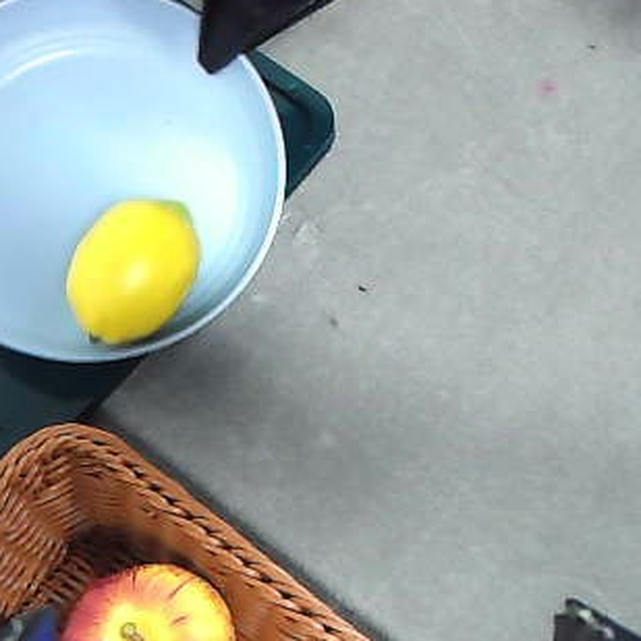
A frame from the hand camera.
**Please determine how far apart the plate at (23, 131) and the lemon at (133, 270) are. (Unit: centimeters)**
12.7 cm.

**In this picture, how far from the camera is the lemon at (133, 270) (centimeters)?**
45.4 cm.

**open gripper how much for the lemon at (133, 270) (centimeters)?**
6.3 cm.

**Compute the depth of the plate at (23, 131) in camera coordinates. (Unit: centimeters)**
51.4 cm.

